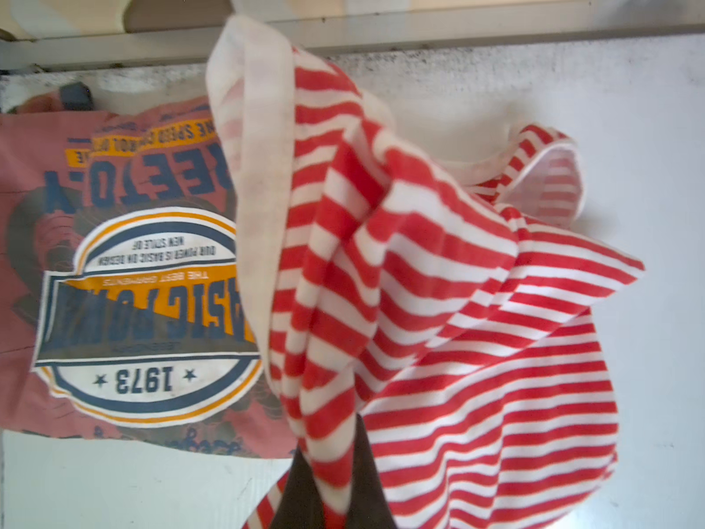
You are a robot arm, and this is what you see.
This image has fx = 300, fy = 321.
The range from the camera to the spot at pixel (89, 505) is twenty-two centimetres.
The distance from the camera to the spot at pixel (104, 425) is seventeen centimetres.
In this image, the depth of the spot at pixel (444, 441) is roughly thirteen centimetres.
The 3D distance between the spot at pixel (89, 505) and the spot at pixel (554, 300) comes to thirty-five centimetres.
